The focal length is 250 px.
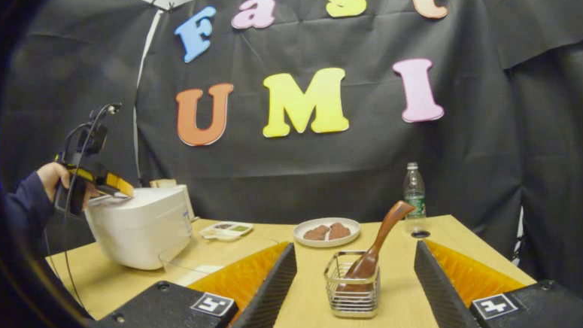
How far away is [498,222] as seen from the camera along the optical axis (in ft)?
2.376

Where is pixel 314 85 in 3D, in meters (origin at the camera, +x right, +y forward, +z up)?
(0.084, 0.972, 0.378)

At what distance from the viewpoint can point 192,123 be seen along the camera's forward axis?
106.5 centimetres

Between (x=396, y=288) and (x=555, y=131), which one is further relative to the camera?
(x=555, y=131)

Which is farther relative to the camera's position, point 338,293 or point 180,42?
point 180,42

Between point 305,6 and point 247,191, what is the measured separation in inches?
40.86

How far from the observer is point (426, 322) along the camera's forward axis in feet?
0.800

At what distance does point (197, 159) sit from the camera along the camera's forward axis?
41.70 inches

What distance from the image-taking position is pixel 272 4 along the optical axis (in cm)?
99.4

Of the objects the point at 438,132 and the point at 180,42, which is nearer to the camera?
the point at 438,132

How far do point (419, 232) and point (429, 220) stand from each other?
0.119m

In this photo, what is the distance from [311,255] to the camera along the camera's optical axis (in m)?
0.585

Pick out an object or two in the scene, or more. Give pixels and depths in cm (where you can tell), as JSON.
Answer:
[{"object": "wooden spoon", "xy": [377, 244], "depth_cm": 34.5}, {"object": "wire chopstick holder", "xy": [352, 284]}, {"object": "rice cooker", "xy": [138, 225]}]

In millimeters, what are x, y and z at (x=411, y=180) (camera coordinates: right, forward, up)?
(339, 626, -57)

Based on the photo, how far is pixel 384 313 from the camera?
300 mm

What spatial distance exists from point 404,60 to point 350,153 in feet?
1.647

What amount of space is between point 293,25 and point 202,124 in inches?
26.80

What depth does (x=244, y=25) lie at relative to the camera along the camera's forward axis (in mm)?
1030
